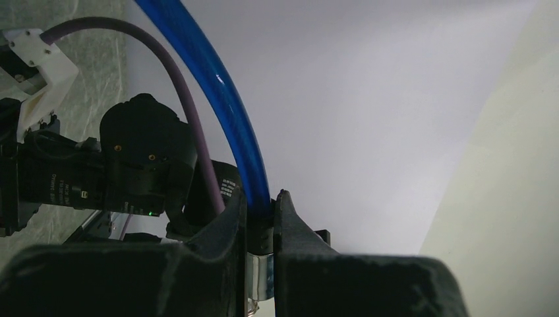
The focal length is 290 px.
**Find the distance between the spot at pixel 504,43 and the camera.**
Around 669 millimeters.

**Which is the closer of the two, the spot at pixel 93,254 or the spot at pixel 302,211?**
The spot at pixel 93,254.

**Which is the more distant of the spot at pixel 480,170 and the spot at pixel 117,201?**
The spot at pixel 480,170.

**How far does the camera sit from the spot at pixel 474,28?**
Around 650 millimeters.

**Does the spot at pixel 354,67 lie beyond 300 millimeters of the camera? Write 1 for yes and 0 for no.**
1

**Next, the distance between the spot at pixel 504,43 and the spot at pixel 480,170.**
Around 397 millimeters.

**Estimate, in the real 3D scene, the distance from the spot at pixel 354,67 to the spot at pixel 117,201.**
Around 592 millimeters.

